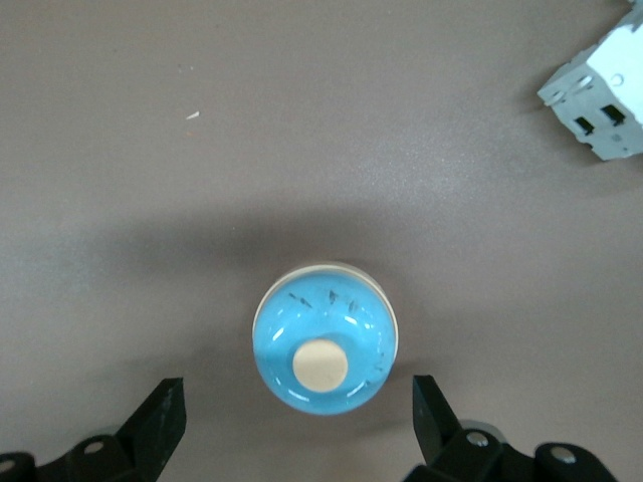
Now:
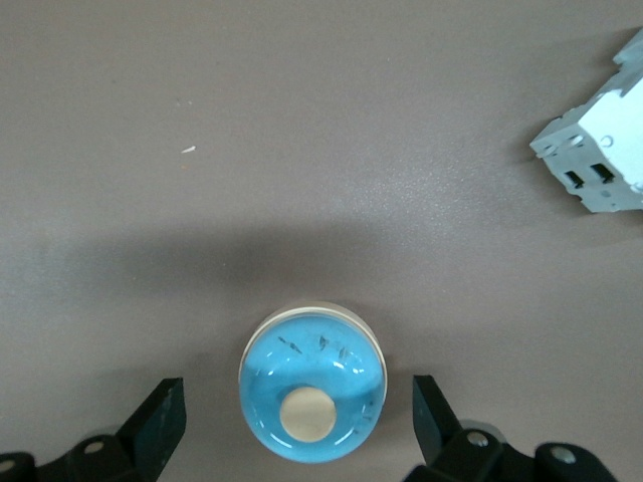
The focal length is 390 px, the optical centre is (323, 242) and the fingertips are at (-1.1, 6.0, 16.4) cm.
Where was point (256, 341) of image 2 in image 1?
[266, 303]
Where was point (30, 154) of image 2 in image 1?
[38, 128]
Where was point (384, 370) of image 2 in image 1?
[394, 324]
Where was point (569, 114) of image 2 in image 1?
[577, 57]
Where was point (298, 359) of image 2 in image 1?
[308, 313]
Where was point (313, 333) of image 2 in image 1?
[323, 288]
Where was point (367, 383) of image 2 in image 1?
[377, 336]
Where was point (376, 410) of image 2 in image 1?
[387, 362]
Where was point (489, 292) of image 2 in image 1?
[499, 246]
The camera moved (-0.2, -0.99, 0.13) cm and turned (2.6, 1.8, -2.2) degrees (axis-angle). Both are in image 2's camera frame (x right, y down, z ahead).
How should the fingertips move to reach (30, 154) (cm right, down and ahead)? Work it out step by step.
Same point in image 1: (38, 128)
Lens distortion: small
With the camera's turn undone = (38, 128) rotated by (-2.6, -1.8, 2.2) degrees = (27, 133)
Parallax in y = 133 - 154 = -21 px
Pixels from centre = 133 - 242 = -109 px
Depth = (focal length × move down - pixels from centre × move ahead) / parallax = (390 × (-0.99) - (-109) × 0.13) / (-21) = (-386.1 - (-14.17)) / (-21) = -371.93 / (-21) = 17.7 cm
Right of the camera ≈ -13.5 cm
Down from the camera ≈ -4.1 cm
Offset = (right, down, depth) - fingertips = (-13.5, -4.1, 17.7) - (-1.1, 6.0, 16.4) = (-12.4, -10.1, 1.3) cm
Would the fingertips close on that exact spot? no
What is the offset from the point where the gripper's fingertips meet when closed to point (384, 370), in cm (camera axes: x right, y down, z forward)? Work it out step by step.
Same point in image 1: (394, 324)
Lens distortion: small
With the camera's turn undone = (394, 324) rotated by (-2.6, -1.8, 2.2) degrees = (379, 345)
Parallax in y = 345 - 370 = -25 px
Pixels from centre = 345 - 242 = 103 px
Depth = (focal length × move down - pixels from centre × move ahead) / parallax = (390 × (-0.99) - 103 × 0.13) / (-25) = (-386.1 - 13.39) / (-25) = -399.49 / (-25) = 16.0 cm
Right of the camera = (x - centre x) × depth / focal length = (384 - 323) × 16.0 / 390 = 2.5 cm
Down from the camera = (y - centre y) × depth / focal length = (370 - 242) × 16.0 / 390 = 5.3 cm
Offset = (right, down, depth) - fingertips = (2.5, 5.3, 16.0) - (-1.1, 6.0, 16.4) = (3.6, -0.7, -0.4) cm
Would the fingertips close on that exact spot? maybe
